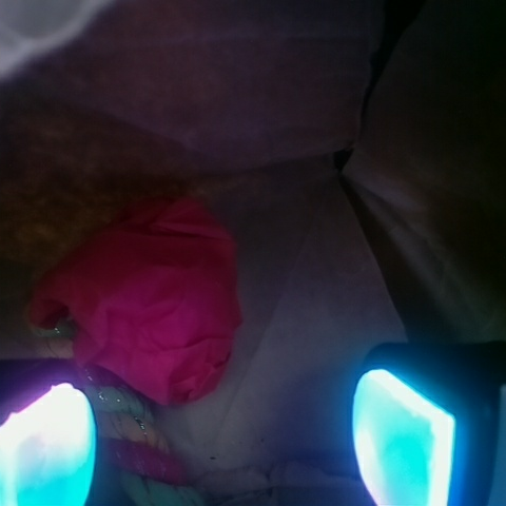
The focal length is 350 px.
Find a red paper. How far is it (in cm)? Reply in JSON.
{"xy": [147, 290], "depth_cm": 8.3}
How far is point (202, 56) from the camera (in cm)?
7.3
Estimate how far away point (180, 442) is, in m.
0.115
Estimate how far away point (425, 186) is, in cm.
9.0
